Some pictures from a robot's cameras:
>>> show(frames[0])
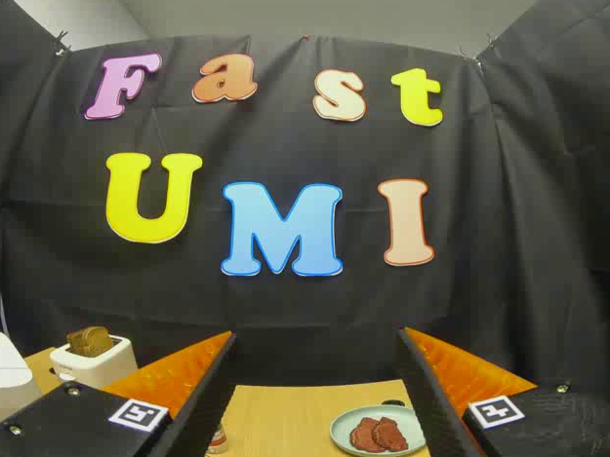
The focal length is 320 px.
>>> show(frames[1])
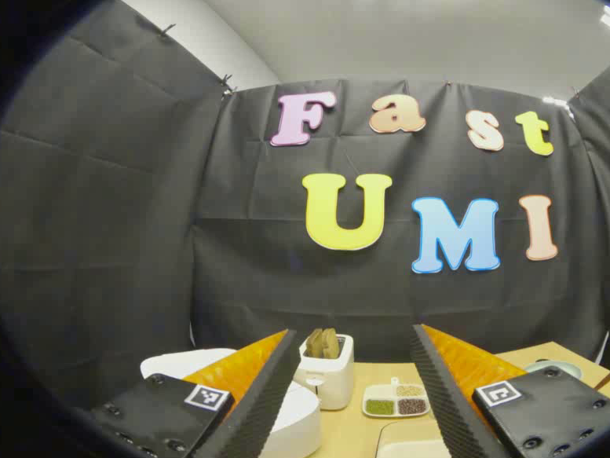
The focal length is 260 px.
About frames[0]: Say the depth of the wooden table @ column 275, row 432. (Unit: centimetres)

Relative to the camera, the wooden table @ column 275, row 432 sits at a depth of 53.6 cm.

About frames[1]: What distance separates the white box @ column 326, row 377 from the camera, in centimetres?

From the lens, the white box @ column 326, row 377 is about 47.1 cm away.

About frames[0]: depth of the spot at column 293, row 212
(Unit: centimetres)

The spot at column 293, row 212 sits 96.4 cm from the camera.

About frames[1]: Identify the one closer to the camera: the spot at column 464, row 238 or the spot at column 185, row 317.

Between the spot at column 464, row 238 and the spot at column 185, row 317, the lens is nearest to the spot at column 464, row 238.

